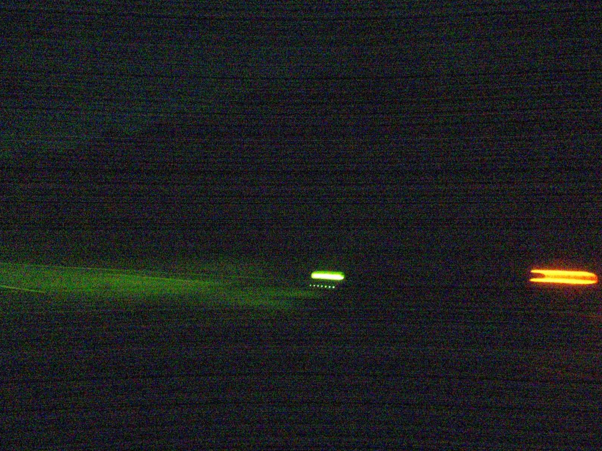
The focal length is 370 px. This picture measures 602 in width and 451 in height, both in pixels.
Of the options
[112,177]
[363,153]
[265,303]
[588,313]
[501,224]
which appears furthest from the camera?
[112,177]

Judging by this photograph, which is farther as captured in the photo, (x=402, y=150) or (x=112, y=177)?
(x=112, y=177)

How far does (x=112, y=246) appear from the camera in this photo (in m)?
22.6

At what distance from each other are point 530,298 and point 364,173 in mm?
13662

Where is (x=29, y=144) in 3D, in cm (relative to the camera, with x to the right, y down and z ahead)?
(-3130, -903, 4191)

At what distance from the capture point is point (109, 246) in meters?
22.5

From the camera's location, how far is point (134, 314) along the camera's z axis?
7209 mm

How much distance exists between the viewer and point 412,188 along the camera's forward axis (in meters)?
19.0

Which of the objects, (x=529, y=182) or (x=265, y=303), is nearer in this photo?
(x=265, y=303)

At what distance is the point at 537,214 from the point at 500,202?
5.88 ft

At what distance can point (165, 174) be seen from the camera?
30223 millimetres

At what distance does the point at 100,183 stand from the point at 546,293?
3772 cm

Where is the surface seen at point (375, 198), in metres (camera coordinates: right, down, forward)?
(3.91, -1.36, 19.64)

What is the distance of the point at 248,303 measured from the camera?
28.1 ft

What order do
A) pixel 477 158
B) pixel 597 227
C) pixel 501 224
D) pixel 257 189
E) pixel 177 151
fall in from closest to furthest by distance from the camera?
pixel 597 227, pixel 501 224, pixel 477 158, pixel 257 189, pixel 177 151

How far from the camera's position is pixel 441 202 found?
19623 millimetres

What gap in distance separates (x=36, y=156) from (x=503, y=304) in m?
49.9

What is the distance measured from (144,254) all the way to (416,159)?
1540 cm

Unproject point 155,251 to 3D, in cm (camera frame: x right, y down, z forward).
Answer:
(-814, 141, 2041)

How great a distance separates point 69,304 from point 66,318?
1.66m

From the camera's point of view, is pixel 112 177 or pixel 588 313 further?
pixel 112 177

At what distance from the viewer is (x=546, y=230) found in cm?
1472

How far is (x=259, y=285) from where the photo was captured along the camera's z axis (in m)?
11.8
